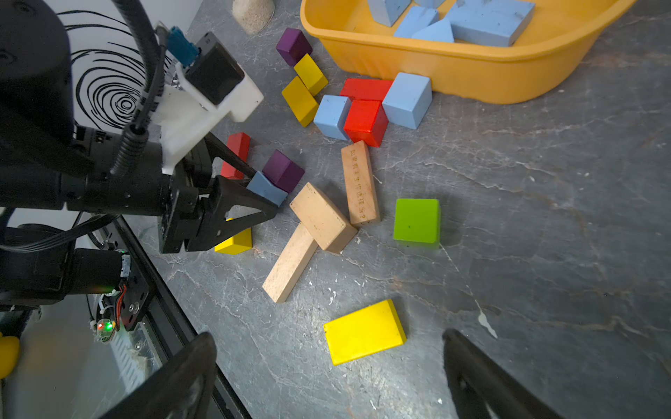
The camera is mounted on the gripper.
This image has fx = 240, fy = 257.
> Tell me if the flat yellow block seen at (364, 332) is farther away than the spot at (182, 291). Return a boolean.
False
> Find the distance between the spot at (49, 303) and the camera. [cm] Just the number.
30.7
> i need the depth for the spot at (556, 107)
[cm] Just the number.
17.1
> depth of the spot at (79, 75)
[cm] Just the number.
48.3
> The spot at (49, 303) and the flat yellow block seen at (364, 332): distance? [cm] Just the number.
41.4
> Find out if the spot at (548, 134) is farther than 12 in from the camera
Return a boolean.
False
